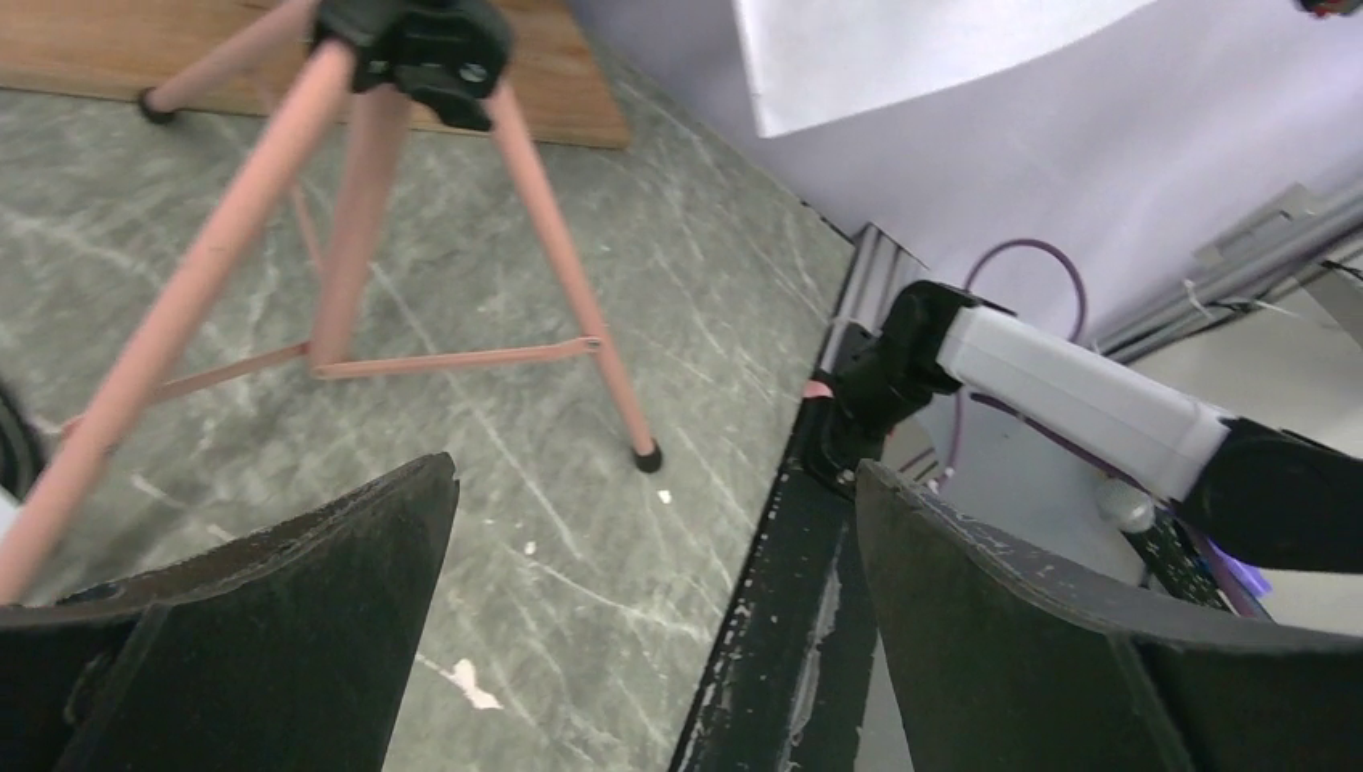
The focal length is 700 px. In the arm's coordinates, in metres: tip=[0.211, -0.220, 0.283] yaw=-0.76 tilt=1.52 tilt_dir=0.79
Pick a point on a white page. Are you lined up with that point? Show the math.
White page: at (844, 57)
Going straight down, the gripper lands at: (407, 705)
Gap right in the picture ≈ 0.098 m
Gap up in the picture ≈ 0.263 m
Picture right, in the arm's axes = (cos(yaw), sin(yaw)) = (cos(-0.76), sin(-0.76)) = (0.725, -0.689)
Picture up, in the arm's axes = (-sin(yaw), cos(yaw)) = (0.689, 0.725)
Move = gap right · picture right + gap up · picture up = 0.098 · (0.725, -0.689) + 0.263 · (0.689, 0.725) = (0.252, 0.123) m
Target = tip + move = (0.211, -0.220) + (0.252, 0.123) = (0.463, -0.097) m
Distance to move = √(0.252² + 0.123²) = 0.280 m
Lined up (within 0.02 m)? 0.280 ≥ 0.02, so no
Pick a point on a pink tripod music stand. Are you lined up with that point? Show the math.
Pink tripod music stand: at (319, 95)
Going straight down, the gripper lands at: (407, 705)
Gap right in the picture ≈ -0.097 m
Gap up in the picture ≈ 0.111 m
Picture right, in the arm's axes = (cos(yaw), sin(yaw)) = (cos(-0.76), sin(-0.76)) = (0.725, -0.689)
Picture up, in the arm's axes = (-sin(yaw), cos(yaw)) = (0.689, 0.725)
Move = gap right · picture right + gap up · picture up = -0.097 · (0.725, -0.689) + 0.111 · (0.689, 0.725) = (0.006, 0.147) m
Target = tip + move = (0.211, -0.220) + (0.006, 0.147) = (0.217, -0.073) m
Distance to move = √(0.006² + 0.147²) = 0.147 m
Lined up (within 0.02 m)? 0.147 ≥ 0.02, so no
